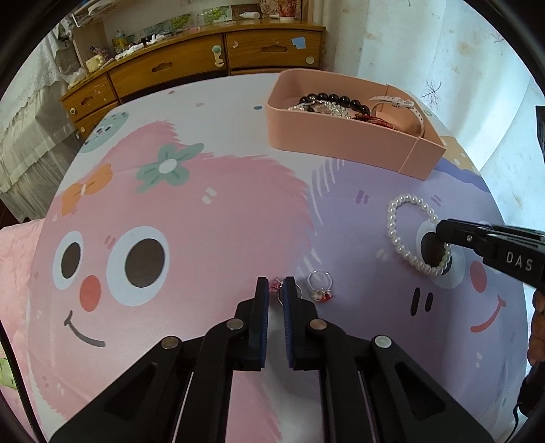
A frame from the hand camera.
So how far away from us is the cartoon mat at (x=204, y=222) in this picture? 0.160 meters
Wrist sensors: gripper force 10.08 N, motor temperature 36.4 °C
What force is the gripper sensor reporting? The gripper force is 10.08 N.
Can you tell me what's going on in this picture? Black grippers are reaching over a table with a colorful cartoon-patterned cover, where there is some small jewelry and an open pinkish box, with wooden drawers in the background.
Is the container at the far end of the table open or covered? It is open at the top.
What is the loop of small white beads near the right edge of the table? It looks like a beaded bracelet, similar to a string of pearls.
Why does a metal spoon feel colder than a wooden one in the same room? Metal conducts heat away from your hand faster than wood does.
